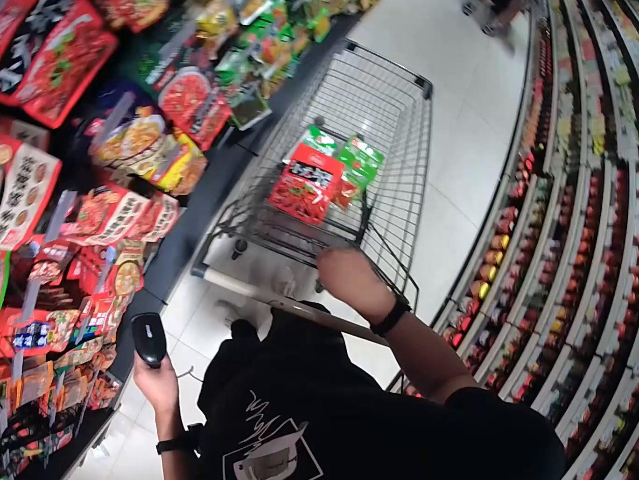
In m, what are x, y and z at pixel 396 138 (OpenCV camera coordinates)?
(0.312, -0.400, 1.060)

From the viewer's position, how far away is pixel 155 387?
0.409 meters

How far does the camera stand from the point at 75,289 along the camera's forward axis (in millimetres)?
613

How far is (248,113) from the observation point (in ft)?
3.620

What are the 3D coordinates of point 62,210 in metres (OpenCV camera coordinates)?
(-0.431, -0.057, 0.338)

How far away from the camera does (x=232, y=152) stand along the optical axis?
134.6cm

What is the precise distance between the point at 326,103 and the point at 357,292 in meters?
0.889

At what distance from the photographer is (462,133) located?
70.58 inches

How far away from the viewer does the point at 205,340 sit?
1395 millimetres

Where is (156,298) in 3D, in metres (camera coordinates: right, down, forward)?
(-0.829, 0.299, 1.272)

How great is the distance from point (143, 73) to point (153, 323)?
50.5 centimetres

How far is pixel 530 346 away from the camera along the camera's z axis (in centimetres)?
98.3

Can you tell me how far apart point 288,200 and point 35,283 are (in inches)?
33.72

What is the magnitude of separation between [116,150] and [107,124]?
0.597 ft

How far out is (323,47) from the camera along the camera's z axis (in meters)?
1.288

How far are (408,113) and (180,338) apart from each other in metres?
1.556

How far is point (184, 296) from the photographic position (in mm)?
1338
